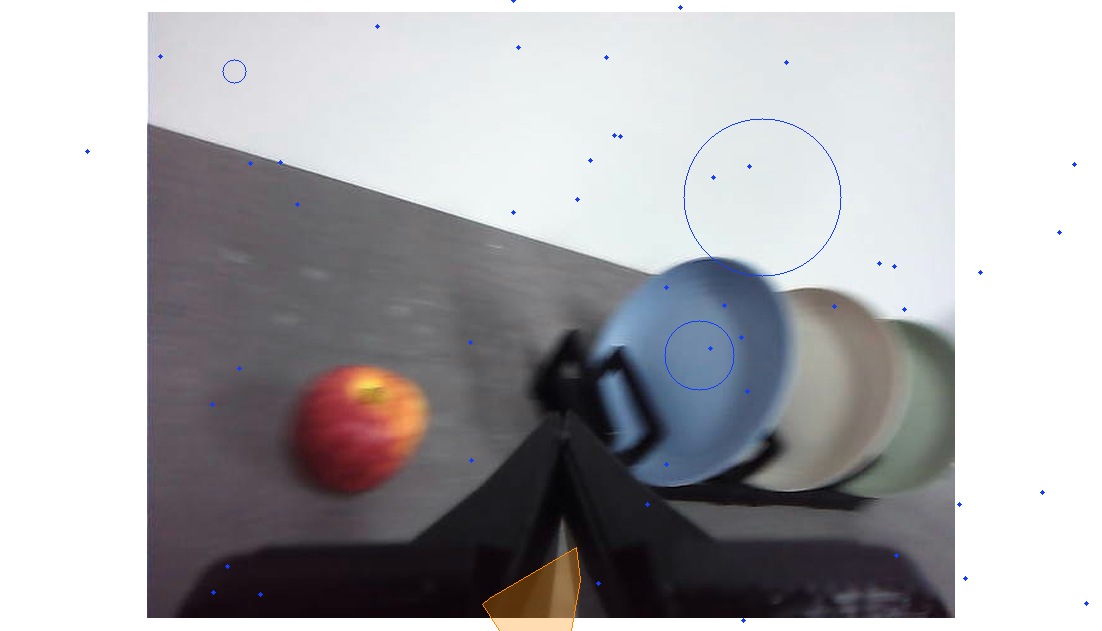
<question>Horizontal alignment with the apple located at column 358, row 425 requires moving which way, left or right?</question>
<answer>Pretty sure it's left.</answer>
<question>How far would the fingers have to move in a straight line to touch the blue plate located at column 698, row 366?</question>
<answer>Approximately 40.3 centimetres.</answer>
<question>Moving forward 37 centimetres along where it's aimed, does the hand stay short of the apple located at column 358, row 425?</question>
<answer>no</answer>
